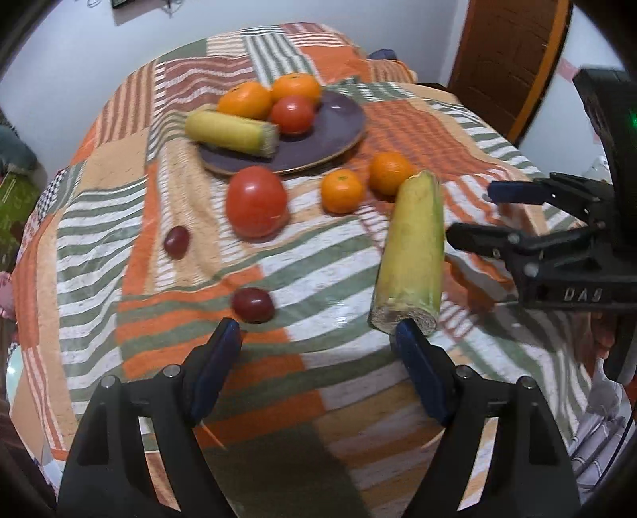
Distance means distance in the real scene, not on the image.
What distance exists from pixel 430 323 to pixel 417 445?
60mm

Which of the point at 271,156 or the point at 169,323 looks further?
the point at 271,156

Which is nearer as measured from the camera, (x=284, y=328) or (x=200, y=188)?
(x=284, y=328)

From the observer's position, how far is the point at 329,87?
0.317 metres

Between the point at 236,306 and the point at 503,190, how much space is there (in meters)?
0.213

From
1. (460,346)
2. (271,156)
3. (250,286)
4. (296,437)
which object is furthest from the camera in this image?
(271,156)

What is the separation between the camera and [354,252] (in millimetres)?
158

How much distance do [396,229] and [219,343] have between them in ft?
0.364

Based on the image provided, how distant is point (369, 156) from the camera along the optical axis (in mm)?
217

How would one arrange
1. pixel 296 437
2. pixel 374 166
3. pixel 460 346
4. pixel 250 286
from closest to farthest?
pixel 296 437
pixel 460 346
pixel 250 286
pixel 374 166

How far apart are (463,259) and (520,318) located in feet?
0.192

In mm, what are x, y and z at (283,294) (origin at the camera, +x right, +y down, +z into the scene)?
(-21, 22, 147)

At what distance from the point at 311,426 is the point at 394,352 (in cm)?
5.7

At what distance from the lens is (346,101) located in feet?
0.843

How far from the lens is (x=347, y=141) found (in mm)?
213

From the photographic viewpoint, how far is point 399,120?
0.810 ft

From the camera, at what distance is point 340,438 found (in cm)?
8.2

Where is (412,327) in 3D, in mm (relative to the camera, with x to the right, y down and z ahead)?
(42, 31, 100)

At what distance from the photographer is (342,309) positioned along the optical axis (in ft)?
0.458

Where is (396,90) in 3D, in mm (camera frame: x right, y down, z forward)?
(125, -271, 312)

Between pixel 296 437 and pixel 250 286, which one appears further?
pixel 250 286

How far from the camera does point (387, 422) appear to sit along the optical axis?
8.4 cm

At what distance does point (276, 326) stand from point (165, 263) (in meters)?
0.111
